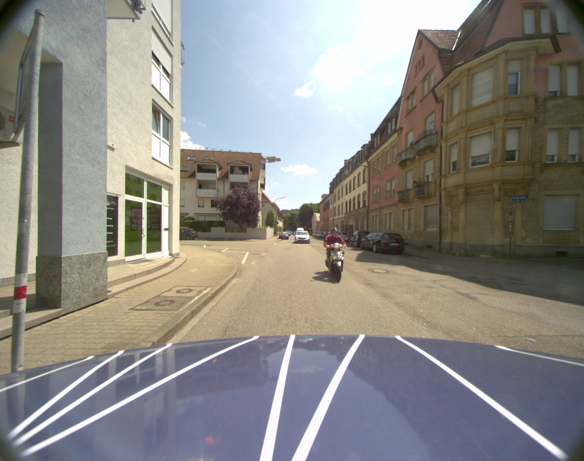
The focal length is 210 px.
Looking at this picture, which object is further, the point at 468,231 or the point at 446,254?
the point at 446,254

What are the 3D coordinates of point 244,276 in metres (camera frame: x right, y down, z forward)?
(-1.73, 1.56, 7.34)

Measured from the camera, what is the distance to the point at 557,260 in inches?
405

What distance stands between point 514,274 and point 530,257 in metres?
4.80

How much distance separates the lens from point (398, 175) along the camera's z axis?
1952 centimetres

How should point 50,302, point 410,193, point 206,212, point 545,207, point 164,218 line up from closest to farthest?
1. point 50,302
2. point 164,218
3. point 545,207
4. point 410,193
5. point 206,212

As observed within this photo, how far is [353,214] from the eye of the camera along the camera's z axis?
33.5m

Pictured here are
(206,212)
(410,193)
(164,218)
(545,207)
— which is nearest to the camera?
(164,218)

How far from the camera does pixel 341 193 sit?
4203 centimetres

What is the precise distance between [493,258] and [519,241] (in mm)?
1442

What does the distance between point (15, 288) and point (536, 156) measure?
1957 centimetres

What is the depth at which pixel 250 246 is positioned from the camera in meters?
19.2

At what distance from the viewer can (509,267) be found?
9.07m

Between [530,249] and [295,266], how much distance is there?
12263mm

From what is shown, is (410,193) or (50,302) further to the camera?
(410,193)

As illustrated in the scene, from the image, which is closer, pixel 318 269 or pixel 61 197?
pixel 61 197

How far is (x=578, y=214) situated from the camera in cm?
1043

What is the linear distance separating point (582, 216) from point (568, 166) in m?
2.62

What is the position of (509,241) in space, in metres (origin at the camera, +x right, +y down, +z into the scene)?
(11.33, 0.48, 10.76)

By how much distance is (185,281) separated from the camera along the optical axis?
602 cm

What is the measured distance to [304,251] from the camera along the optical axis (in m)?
14.5

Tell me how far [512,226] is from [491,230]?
0.83m

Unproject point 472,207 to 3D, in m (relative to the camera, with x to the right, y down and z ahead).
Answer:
(10.16, -1.41, 11.61)
